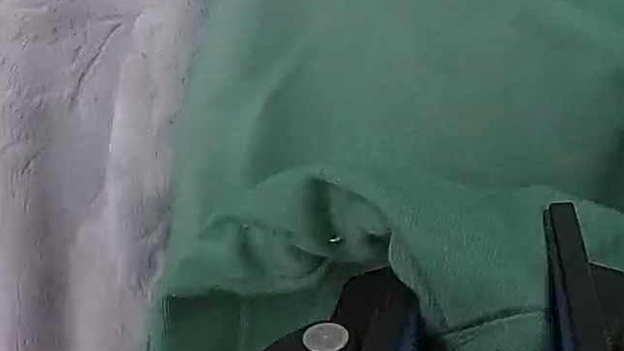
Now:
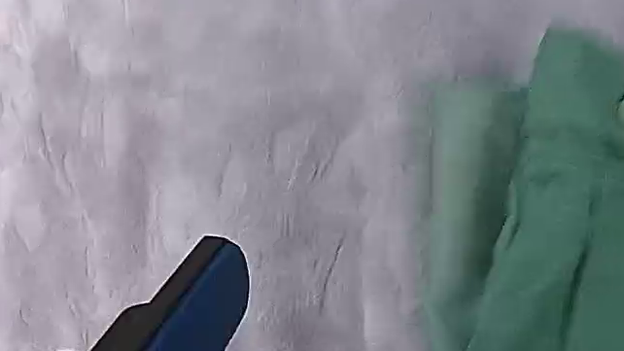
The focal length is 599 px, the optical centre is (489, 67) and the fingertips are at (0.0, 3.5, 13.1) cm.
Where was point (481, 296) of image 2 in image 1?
[242, 104]
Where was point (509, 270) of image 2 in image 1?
[277, 79]
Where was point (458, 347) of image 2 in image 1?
[204, 163]
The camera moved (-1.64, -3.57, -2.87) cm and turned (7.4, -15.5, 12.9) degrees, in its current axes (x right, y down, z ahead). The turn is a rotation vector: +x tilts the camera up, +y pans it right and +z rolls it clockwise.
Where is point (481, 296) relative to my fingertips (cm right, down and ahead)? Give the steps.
Match in image 1: (242, 104)
Lens distortion: too large to triangulate
Depth by eye ≈ 19.8 cm
Right of the camera ≈ -0.3 cm
Down from the camera ≈ 8.0 cm
From the fingertips = (right, down, depth) − fingertips = (-0.3, 8.0, 19.8) − (0.0, 3.5, 13.1) = (-0.3, 4.5, 6.7) cm
Between the fingers? no
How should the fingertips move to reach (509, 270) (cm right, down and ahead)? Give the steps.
Match in image 1: (277, 79)
Lens distortion: too large to triangulate
Depth by eye ≈ 20.0 cm
Right of the camera ≈ 0.7 cm
Down from the camera ≈ 7.1 cm
From the fingertips = (right, down, depth) − fingertips = (0.7, 7.1, 20.0) − (0.0, 3.5, 13.1) = (0.7, 3.6, 6.9) cm
Between the fingers? no
